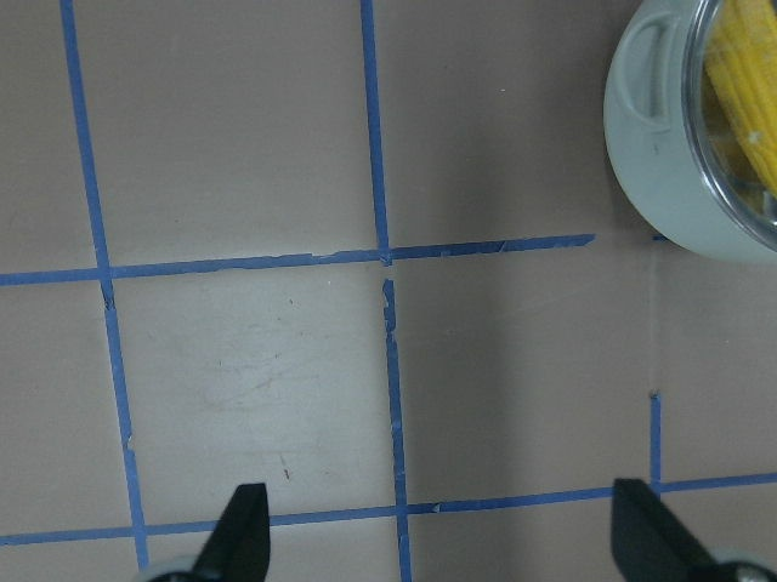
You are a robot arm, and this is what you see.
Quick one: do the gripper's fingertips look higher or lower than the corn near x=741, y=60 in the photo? In the photo, the gripper's fingertips appear lower than the corn near x=741, y=60.
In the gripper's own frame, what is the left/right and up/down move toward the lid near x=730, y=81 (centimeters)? Move 22.6 centimeters right and 18.0 centimeters up.
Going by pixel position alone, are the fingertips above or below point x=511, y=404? In the picture, the fingertips are below point x=511, y=404.
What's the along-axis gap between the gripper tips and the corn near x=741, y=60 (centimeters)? About 25.1 centimeters.
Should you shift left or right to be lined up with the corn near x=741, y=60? I'd say right.
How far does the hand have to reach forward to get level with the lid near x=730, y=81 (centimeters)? 26.2 centimeters more.
